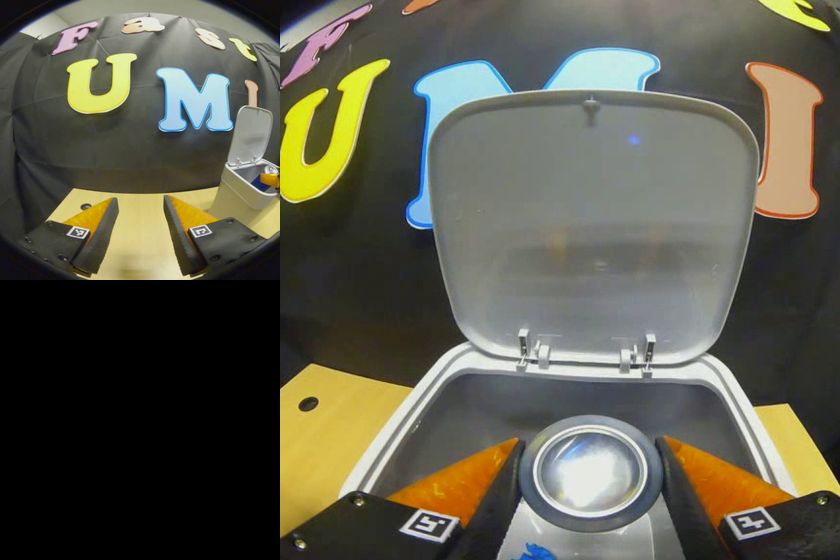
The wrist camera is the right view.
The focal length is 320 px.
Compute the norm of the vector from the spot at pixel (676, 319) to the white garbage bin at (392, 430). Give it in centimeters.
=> roughly 19.3 centimeters
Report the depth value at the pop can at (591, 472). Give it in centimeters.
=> roughly 10.3 centimeters
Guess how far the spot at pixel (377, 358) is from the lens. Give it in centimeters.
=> roughly 53.2 centimeters
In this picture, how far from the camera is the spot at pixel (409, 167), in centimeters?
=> roughly 39.7 centimeters
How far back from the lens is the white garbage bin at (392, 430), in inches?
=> roughly 5.4 inches
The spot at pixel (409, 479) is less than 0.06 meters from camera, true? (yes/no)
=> no
